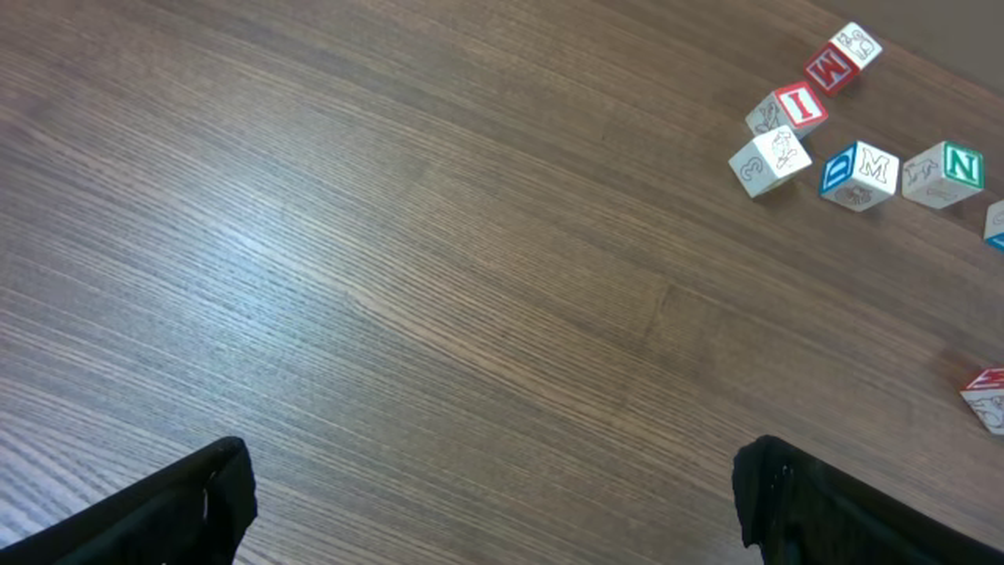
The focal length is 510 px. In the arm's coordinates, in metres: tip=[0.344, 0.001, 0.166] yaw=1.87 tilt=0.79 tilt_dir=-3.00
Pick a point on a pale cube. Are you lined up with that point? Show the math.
Pale cube: pixel (772, 157)
Spot straight below the gripper: (448, 456)
Gap right in the image ≈ 0.190 m
Gap up in the image ≈ 0.176 m
Image right, in the arm's axes = (cos(yaw), sin(yaw)) = (cos(1.87), sin(1.87)) = (-0.295, 0.956)
Image up, in the arm's axes = (-sin(yaw), cos(yaw)) = (-0.956, -0.295)
Move = gap right · image right + gap up · image up = 0.190 · (-0.295, 0.956) + 0.176 · (-0.956, -0.295) = (-0.224, 0.130) m
Goal = tip + move = (0.344, 0.001) + (-0.224, 0.130) = (0.120, 0.131) m
Distance to move = √((-0.224)² + 0.130²) = 0.259 m
Lined up (within 0.02 m)? 0.259 ≥ 0.02, so no
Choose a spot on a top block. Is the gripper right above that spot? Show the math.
Top block: pixel (852, 49)
Spot straight below the gripper: (448, 456)
Gap right in the image ≈ 0.267 m
Gap up in the image ≈ 0.268 m
Image right, in the arm's axes = (cos(yaw), sin(yaw)) = (cos(1.87), sin(1.87)) = (-0.295, 0.956)
Image up, in the arm's axes = (-sin(yaw), cos(yaw)) = (-0.956, -0.295)
Move = gap right · image right + gap up · image up = 0.267 · (-0.295, 0.956) + 0.268 · (-0.956, -0.295) = (-0.335, 0.176) m
Goal = tip + move = (0.344, 0.001) + (-0.335, 0.176) = (0.009, 0.177) m
Distance to move = √((-0.335)² + 0.176²) = 0.378 m
Lined up (within 0.02 m)? 0.378 ≥ 0.02, so no
